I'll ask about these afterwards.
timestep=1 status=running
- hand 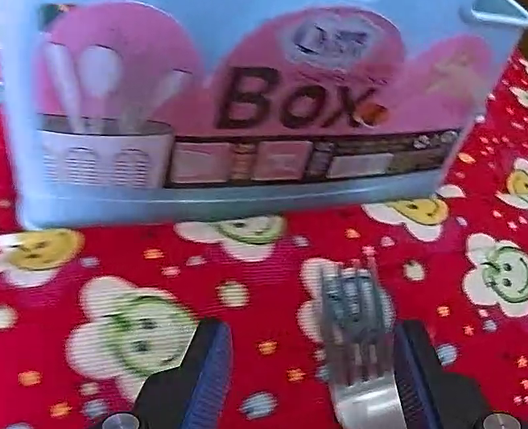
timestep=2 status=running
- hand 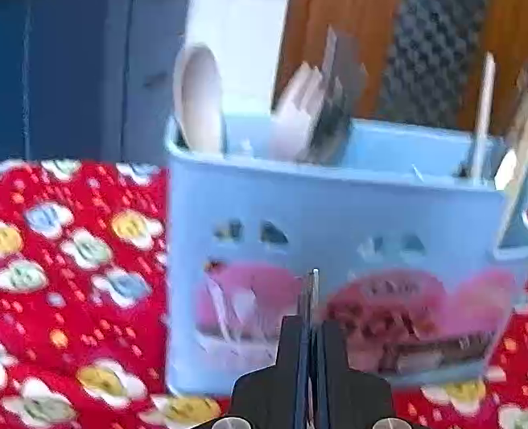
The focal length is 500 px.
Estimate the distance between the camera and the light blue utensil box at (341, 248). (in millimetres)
203

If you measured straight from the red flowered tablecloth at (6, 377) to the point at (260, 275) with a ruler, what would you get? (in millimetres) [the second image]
159

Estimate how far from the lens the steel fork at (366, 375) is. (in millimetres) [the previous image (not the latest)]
156

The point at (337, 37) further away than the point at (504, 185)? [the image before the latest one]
no

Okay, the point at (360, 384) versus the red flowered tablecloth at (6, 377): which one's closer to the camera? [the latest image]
point at (360, 384)

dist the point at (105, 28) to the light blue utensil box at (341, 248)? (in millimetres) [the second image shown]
903

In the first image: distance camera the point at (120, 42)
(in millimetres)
126

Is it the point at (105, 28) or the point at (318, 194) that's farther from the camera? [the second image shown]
point at (105, 28)

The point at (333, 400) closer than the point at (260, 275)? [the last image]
yes

